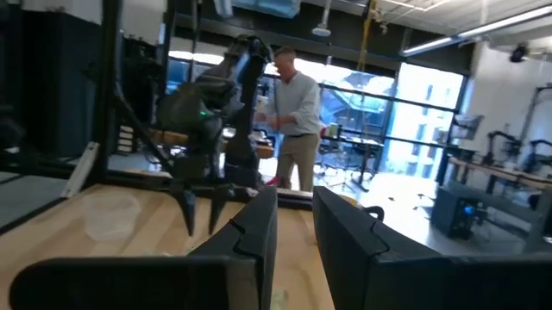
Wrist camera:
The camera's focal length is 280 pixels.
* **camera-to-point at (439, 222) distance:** 11 feet
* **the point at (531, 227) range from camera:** 9 feet
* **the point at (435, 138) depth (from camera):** 16 feet
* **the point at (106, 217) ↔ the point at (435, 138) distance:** 17 feet
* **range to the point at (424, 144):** 16 feet
